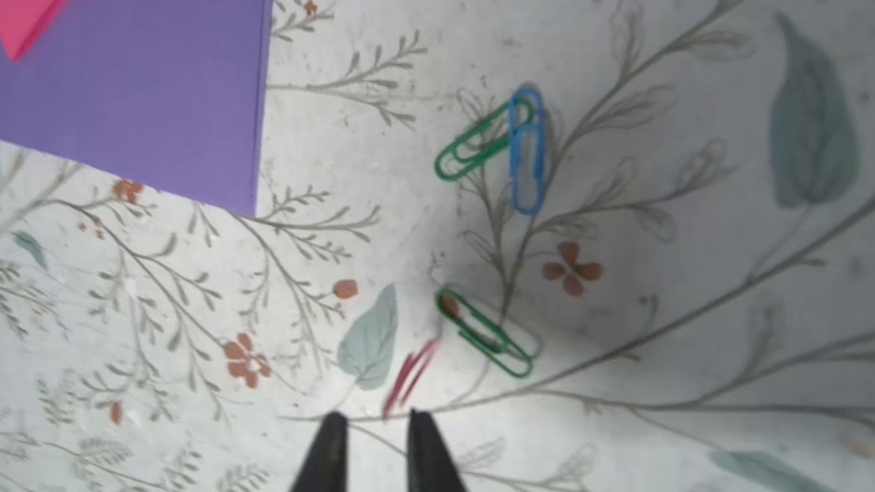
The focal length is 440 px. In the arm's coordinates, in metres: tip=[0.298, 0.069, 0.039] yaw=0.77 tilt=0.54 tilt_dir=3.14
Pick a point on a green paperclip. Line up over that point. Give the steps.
Green paperclip: at (496, 348)
Where the gripper would land: (429, 370)
Error right in the image: about 0.018 m
Error up in the image: about 0.009 m
Image right, in the arm's axes = (cos(yaw), sin(yaw)) = (cos(0.77), sin(0.77)) = (0.718, 0.696)
Image up, in the arm's axes = (-sin(yaw), cos(yaw)) = (-0.696, 0.718)
Move = error right * image right + error up * image up = 0.018 * (0.718, 0.696) + 0.009 * (-0.696, 0.718) = (0.007, 0.019) m
New position = tip + move = (0.298, 0.069) + (0.007, 0.019) = (0.305, 0.088) m
Distance to move = sqrt(0.007^2 + 0.019^2) = 0.02025 m
Lined up before moving (within 0.02 m)? 0.02025 >= 0.02, so no
